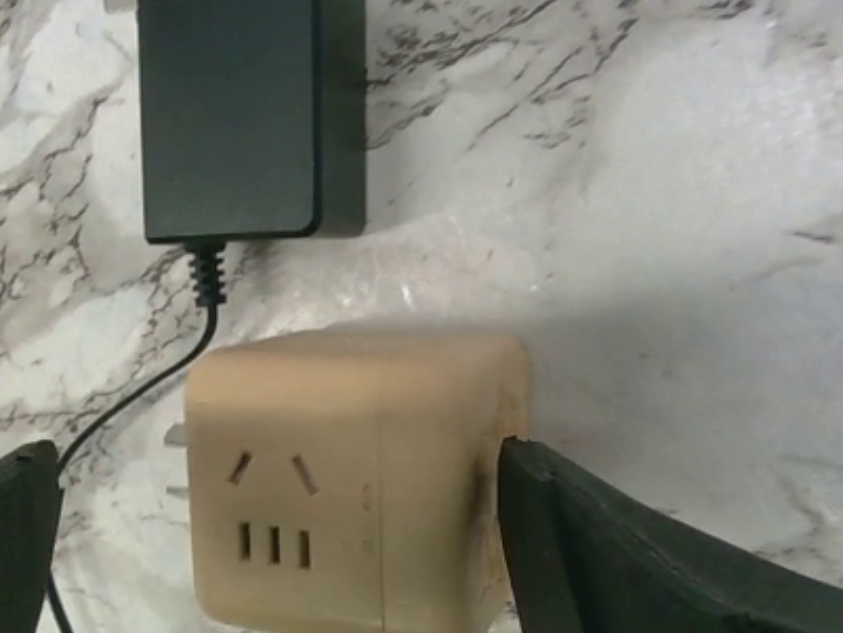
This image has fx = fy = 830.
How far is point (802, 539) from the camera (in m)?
0.169
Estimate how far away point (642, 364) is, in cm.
17.8
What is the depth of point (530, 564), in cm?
13.1
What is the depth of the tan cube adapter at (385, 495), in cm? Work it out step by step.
Physical size: about 5.9 cm
Endpoints: (191, 493), (495, 497)
Size in pixels = sqrt((495 - 191)^2 + (497 - 493)^2) = 304 px
Depth = focal length * physical size / size in pixels = 830 * 5.9 / 304 = 16.1 cm
